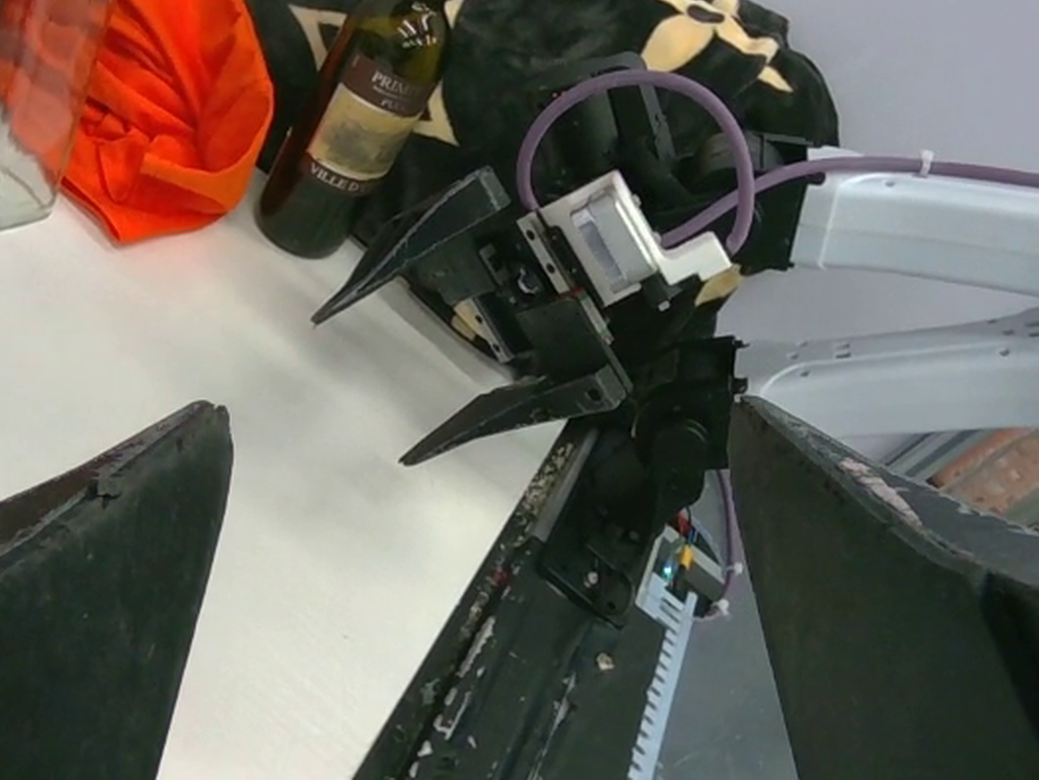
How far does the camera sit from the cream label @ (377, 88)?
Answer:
559 millimeters
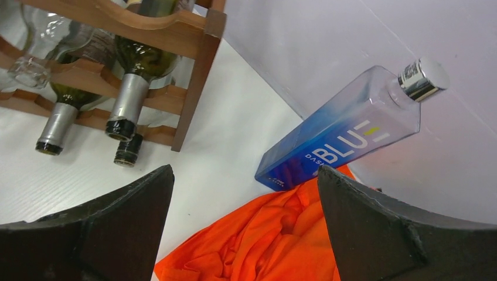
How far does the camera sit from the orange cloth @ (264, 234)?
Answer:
365 millimeters
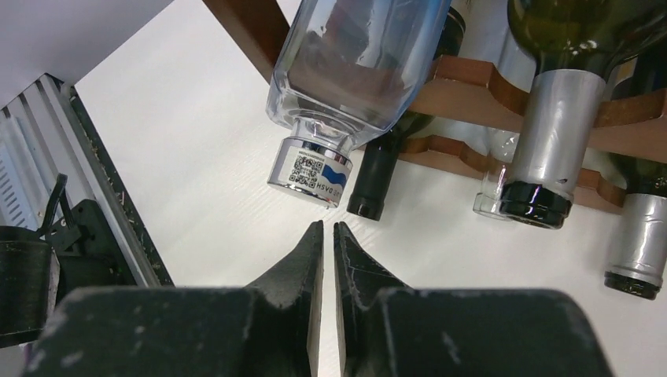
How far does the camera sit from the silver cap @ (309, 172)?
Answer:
137 millimeters
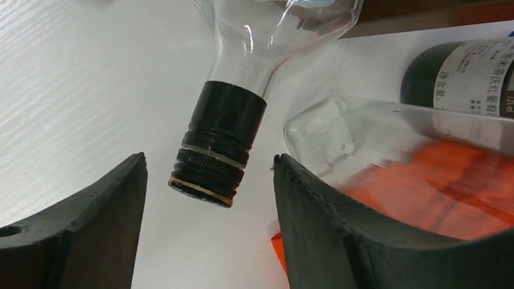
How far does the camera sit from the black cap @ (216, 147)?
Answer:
149 millimeters
